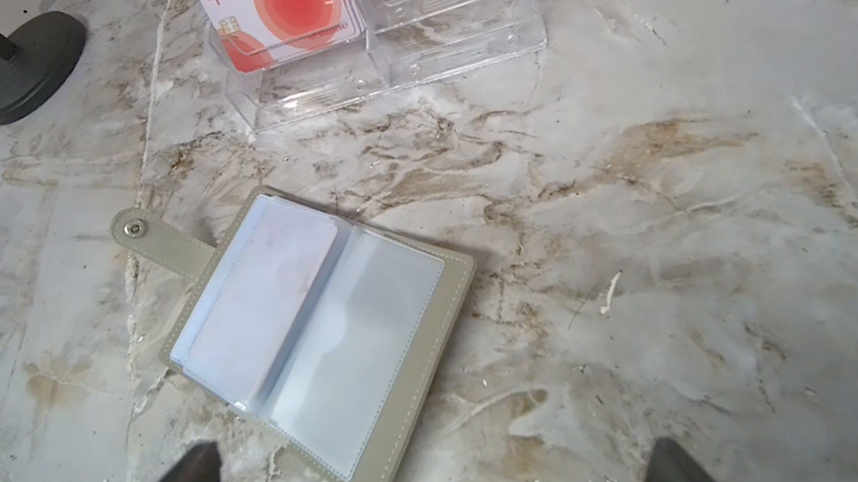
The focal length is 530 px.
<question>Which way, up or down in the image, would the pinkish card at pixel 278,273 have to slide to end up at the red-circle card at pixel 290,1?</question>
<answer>up</answer>
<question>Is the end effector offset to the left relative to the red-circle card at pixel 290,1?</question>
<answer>nope</answer>
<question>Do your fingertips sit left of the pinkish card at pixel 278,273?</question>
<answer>nope</answer>
